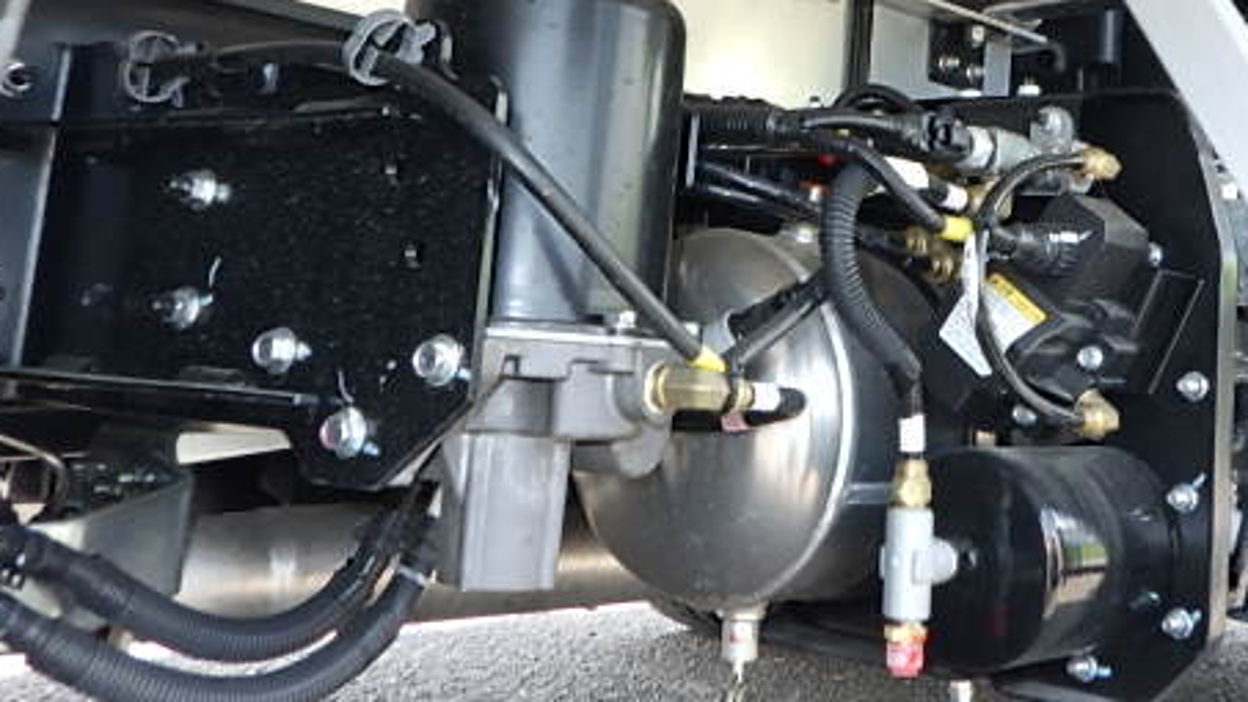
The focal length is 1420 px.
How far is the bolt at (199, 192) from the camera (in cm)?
80.0
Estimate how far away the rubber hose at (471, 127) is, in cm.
71.9
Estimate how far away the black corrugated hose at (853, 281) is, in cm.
93.0
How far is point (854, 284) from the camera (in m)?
0.91
